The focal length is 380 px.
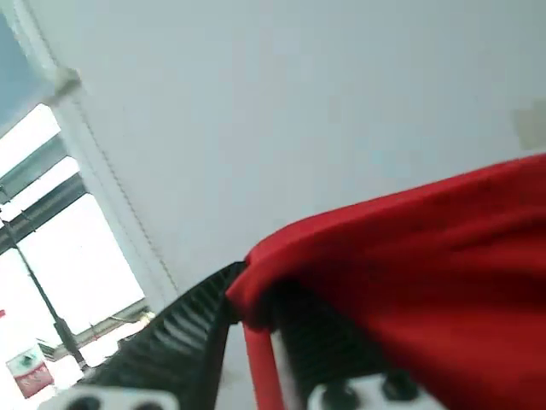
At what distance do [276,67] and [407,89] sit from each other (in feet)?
0.58

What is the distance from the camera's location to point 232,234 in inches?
21.40

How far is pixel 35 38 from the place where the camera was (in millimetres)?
557

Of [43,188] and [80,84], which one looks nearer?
[80,84]

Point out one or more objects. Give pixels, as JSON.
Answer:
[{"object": "window", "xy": [51, 255]}, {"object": "red shirt", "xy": [409, 282]}]

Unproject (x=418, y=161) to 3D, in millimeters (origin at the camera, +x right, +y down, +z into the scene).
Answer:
(197, -60, 518)

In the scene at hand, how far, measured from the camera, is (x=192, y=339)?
9.3cm

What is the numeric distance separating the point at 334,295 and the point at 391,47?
47.0 cm

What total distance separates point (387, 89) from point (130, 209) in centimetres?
39.3

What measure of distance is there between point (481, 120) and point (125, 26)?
503 mm

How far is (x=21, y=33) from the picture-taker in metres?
0.56

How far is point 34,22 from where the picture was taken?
558mm

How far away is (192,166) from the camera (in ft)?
1.79

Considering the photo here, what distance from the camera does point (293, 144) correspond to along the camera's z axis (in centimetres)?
53.0

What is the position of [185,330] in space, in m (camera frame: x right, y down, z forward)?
(-0.022, 0.031, 0.096)

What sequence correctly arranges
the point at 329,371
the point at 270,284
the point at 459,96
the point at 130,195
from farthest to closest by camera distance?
the point at 130,195 → the point at 459,96 → the point at 270,284 → the point at 329,371

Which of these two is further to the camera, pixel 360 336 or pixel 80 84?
pixel 80 84

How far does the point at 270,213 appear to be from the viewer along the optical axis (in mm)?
537
